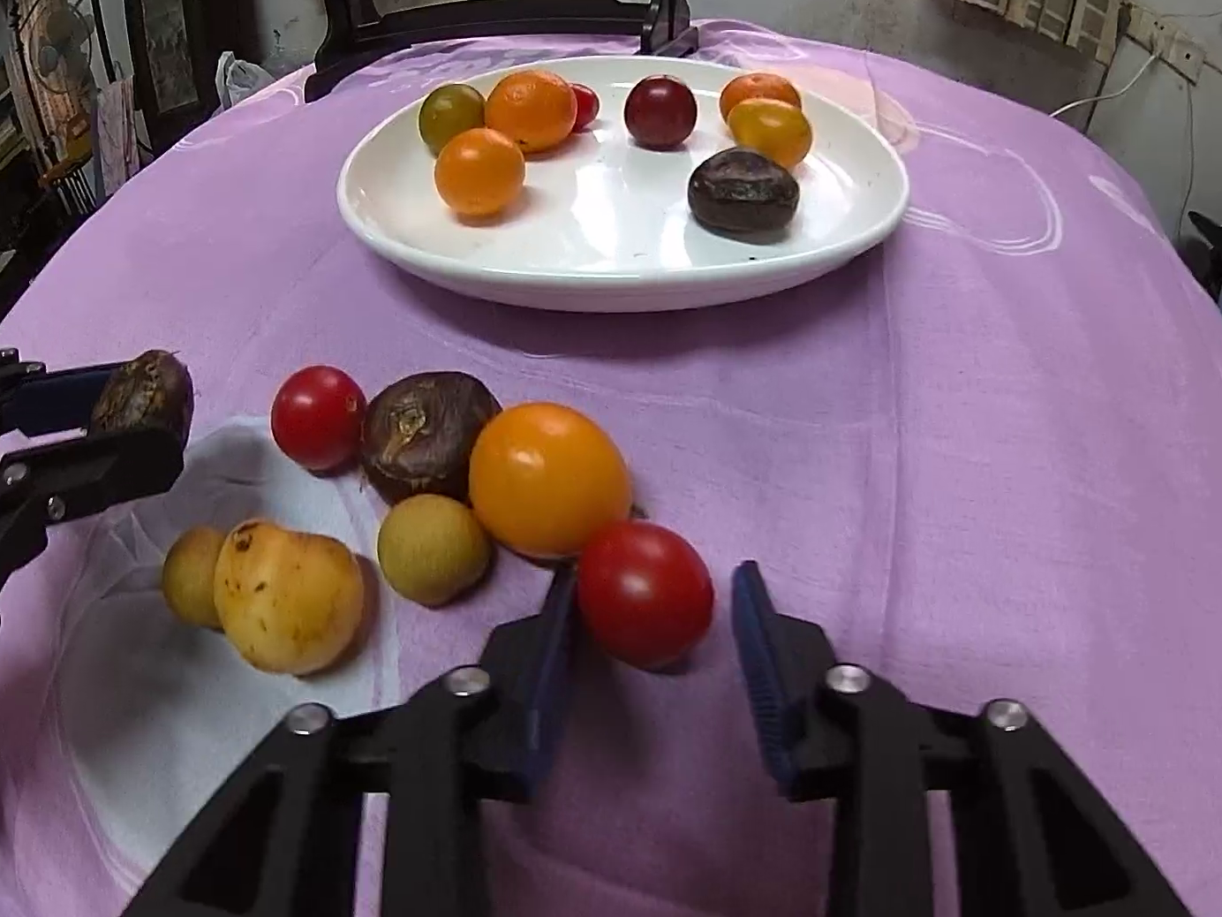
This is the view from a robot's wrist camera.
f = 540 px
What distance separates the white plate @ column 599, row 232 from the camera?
20.2 centimeters
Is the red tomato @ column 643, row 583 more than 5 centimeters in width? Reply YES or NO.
NO
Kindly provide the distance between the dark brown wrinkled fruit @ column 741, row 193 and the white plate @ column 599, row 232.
5.7 centimeters
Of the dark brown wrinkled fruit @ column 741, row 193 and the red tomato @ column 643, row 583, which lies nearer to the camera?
the red tomato
